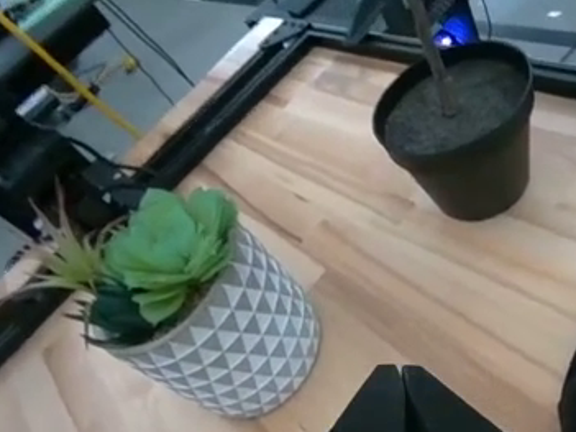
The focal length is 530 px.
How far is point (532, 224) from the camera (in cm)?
42.5
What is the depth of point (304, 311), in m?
0.43
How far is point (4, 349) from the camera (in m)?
0.66
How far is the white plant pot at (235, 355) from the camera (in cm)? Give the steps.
Physical size ≈ 11.9 cm
Edge pixels: (178, 393), (294, 283)
Size in the image = √((294 - 178)² + (393 - 283)²) = 160 px
Distance = focal length · physical size / size in the image = 530 · 11.9 / 160 = 39.4 cm
